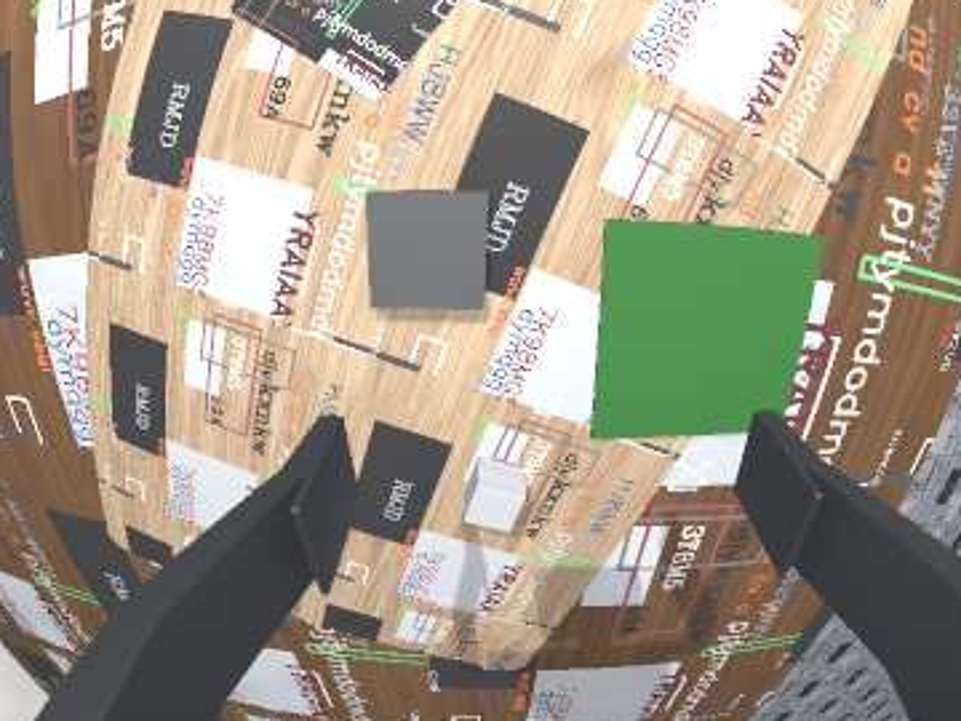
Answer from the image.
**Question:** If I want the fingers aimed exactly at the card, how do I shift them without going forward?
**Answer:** left: 7.6 centimetres, up: 13.3 centimetres

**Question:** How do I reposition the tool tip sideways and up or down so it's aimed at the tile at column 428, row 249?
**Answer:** left: 4.3 centimetres, up: 2.5 centimetres

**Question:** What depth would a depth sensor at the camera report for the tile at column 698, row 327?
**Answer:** 23.1 centimetres

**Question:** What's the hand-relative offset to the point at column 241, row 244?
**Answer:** left: 13.2 centimetres, up: 3.2 centimetres, forward: 11.9 centimetres

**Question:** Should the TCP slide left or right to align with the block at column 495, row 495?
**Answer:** left

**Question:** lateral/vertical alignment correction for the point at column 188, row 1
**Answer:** left: 15.1 centimetres, up: 15.2 centimetres

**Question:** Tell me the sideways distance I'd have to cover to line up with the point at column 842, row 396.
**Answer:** right: 18.1 centimetres

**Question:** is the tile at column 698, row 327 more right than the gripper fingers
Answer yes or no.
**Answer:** yes

